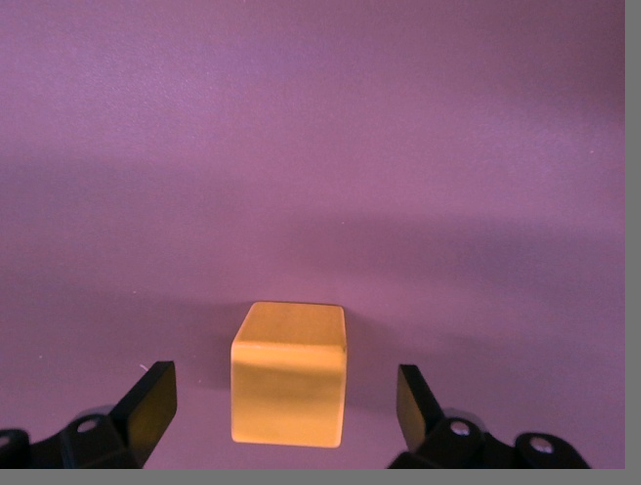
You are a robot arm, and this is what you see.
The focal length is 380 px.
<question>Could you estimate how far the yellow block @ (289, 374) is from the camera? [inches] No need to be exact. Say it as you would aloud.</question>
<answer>Six inches.</answer>
